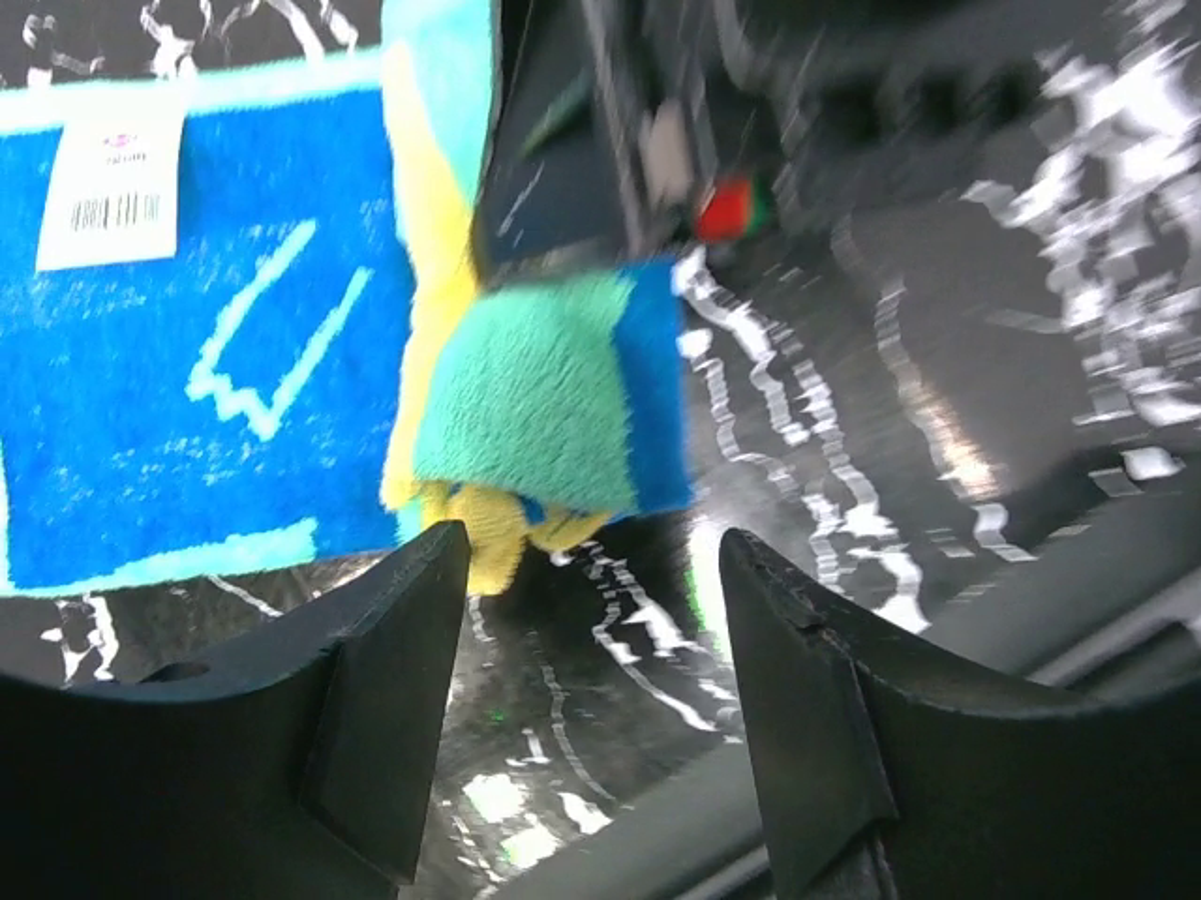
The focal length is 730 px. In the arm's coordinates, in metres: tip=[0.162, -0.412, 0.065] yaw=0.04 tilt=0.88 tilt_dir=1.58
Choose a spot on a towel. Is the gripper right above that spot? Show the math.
Towel: at (539, 430)
Where the gripper would land: (590, 539)
Gap right in the picture ~ -0.011 m
Gap up in the picture ~ 0.024 m
Picture right, in the arm's axes = (cos(yaw), sin(yaw)) = (cos(0.04), sin(0.04)) = (0.999, 0.040)
Picture up, in the arm's axes = (-sin(yaw), cos(yaw)) = (-0.040, 0.999)
Move = gap right * picture right + gap up * picture up = -0.011 * (0.999, 0.040) + 0.024 * (-0.040, 0.999) = (-0.012, 0.024) m
Target = tip + move = (0.162, -0.412) + (-0.012, 0.024) = (0.150, -0.388) m
Length of the move = sqrt((-0.012)**2 + 0.024**2) = 0.027 m
Lined up (within 0.02 m)? 0.027 >= 0.02, so no
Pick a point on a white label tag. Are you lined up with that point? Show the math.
White label tag: at (115, 179)
Where the gripper would land: (590, 539)
Gap right in the picture ~ -0.125 m
Gap up in the picture ~ 0.092 m
Picture right, in the arm's axes = (cos(yaw), sin(yaw)) = (cos(0.04), sin(0.04)) = (0.999, 0.040)
Picture up, in the arm's axes = (-sin(yaw), cos(yaw)) = (-0.040, 0.999)
Move = gap right * picture right + gap up * picture up = -0.125 * (0.999, 0.040) + 0.092 * (-0.040, 0.999) = (-0.129, 0.087) m
Target = tip + move = (0.162, -0.412) + (-0.129, 0.087) = (0.033, -0.325) m
Length of the move = sqrt((-0.129)**2 + 0.087**2) = 0.156 m
Lined up (within 0.02 m)? 0.156 >= 0.02, so no
